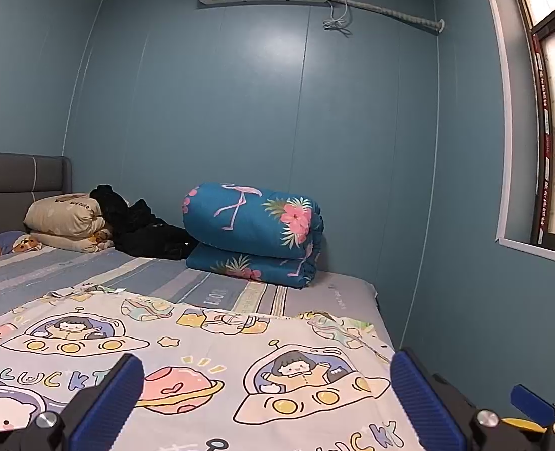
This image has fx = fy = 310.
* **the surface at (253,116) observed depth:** 1.84 metres
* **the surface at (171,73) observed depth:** 1.90 metres
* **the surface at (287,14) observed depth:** 1.76 metres
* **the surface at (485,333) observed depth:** 0.86 metres
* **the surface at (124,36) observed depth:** 1.94 metres
